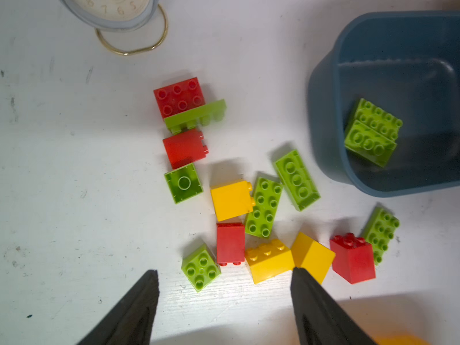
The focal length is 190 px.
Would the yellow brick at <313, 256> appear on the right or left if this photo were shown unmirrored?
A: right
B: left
A
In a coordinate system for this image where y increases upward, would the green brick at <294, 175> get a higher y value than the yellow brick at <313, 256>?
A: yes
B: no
A
